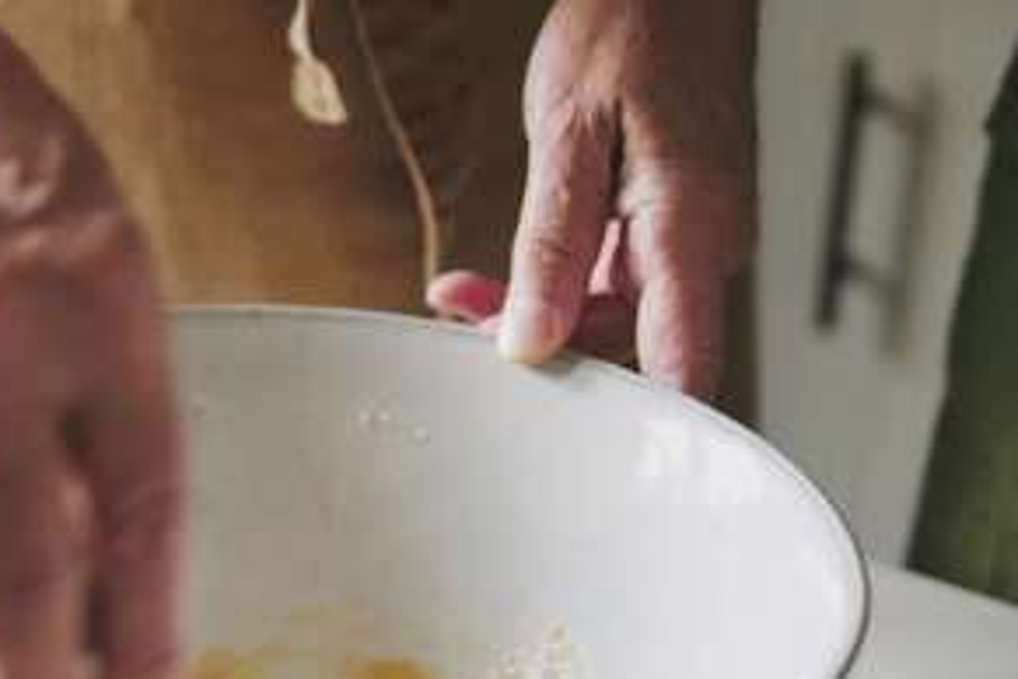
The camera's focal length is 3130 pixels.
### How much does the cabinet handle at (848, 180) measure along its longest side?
0.13 m

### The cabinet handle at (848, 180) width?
0.01 m

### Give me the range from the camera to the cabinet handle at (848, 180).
1.49 m

